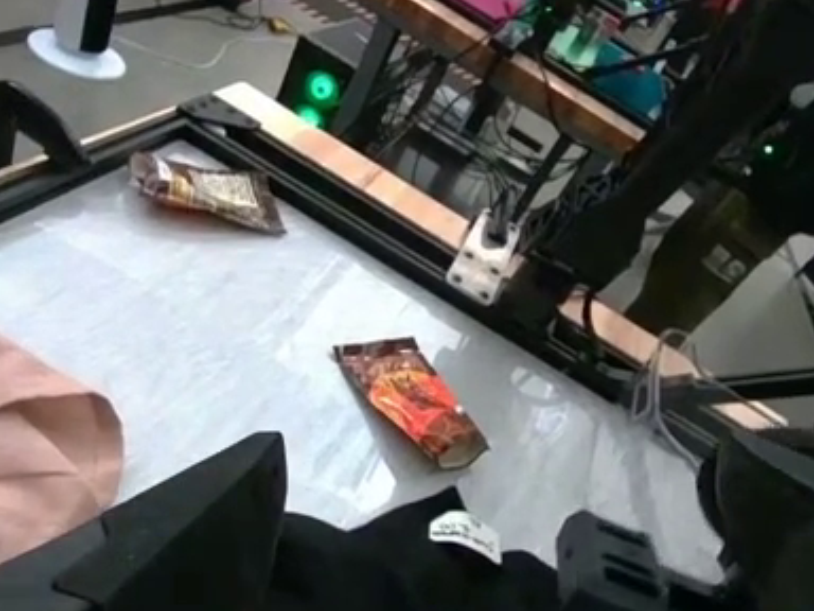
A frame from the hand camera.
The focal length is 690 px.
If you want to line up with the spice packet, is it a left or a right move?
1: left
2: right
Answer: 1: left
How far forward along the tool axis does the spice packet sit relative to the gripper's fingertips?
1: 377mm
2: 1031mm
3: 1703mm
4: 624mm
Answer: 1: 377mm
